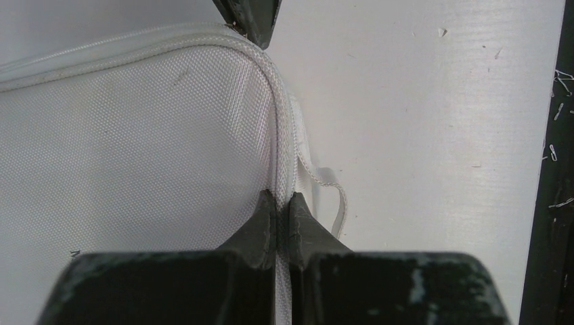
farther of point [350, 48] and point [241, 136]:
point [350, 48]
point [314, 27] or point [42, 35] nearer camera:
point [314, 27]
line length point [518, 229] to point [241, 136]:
20.6 cm
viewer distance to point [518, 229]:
20.5 cm
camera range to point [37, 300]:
18.3 cm
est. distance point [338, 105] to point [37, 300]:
23.7 cm
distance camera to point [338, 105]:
21.6 cm
